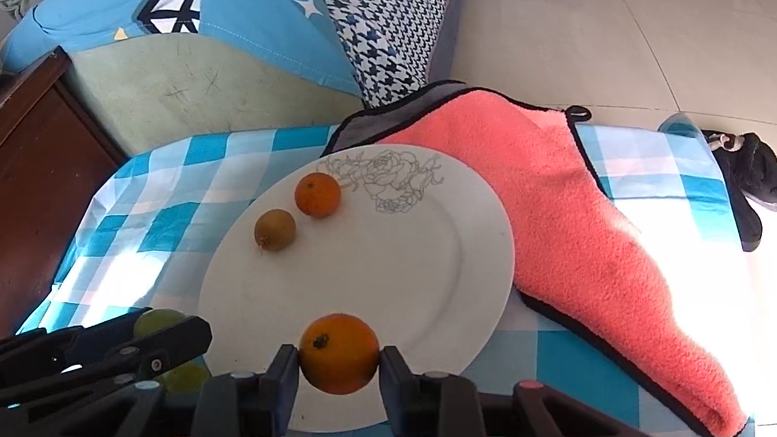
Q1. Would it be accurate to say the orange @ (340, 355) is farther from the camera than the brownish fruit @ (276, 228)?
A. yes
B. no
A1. B. no

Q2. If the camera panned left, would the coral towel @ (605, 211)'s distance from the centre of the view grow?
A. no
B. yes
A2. B. yes

